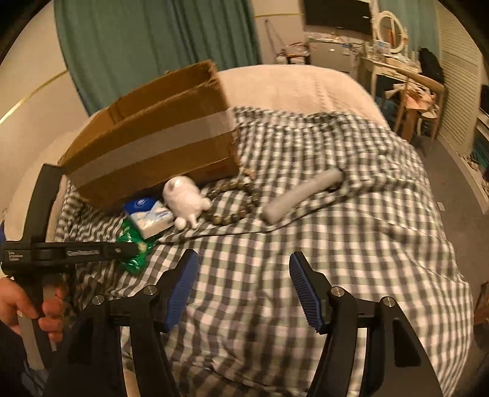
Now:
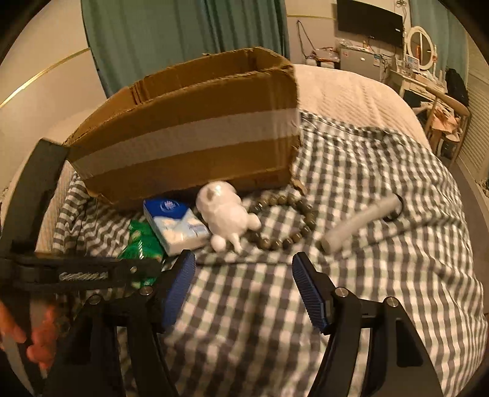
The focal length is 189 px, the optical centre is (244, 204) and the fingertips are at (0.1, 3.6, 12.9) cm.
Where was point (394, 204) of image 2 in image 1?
[335, 176]
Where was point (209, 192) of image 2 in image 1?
[171, 185]
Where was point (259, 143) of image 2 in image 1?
[201, 142]
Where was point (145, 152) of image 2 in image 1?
[119, 161]
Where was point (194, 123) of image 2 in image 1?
[151, 135]
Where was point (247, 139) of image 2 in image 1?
[192, 141]
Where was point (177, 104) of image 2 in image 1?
[137, 123]
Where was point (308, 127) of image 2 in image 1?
[259, 123]
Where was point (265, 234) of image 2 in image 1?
[217, 213]
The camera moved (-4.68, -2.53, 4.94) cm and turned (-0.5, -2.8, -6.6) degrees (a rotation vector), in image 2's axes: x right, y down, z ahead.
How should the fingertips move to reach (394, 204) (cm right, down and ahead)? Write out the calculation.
Same point in image 1: (335, 176)
Lens distortion: too large to triangulate
Estimated depth ≈ 18.0 cm
Right of the camera ≈ 18.6 cm
Down from the camera ≈ -0.1 cm
From the fingertips = (right, down, depth) − fingertips = (18.6, -0.1, 18.0) − (0.1, 3.6, 12.9) = (18.5, -3.7, 5.1) cm
Is that point where the fingertips would close? no
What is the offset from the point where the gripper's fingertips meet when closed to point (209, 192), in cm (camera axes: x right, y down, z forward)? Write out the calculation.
Same point in image 1: (171, 185)
Lens distortion: too large to triangulate
Estimated depth ≈ 19.2 cm
Right of the camera = (x − centre x) × depth / focal length = (209 − 244) × 19.2 / 189 = -3.6 cm
Down from the camera = (y − centre y) × depth / focal length = (192 − 204) × 19.2 / 189 = -1.2 cm
From the fingertips = (right, down, depth) − fingertips = (-3.6, -1.2, 19.2) − (0.1, 3.6, 12.9) = (-3.7, -4.8, 6.3) cm
Is that point where the fingertips would close? no
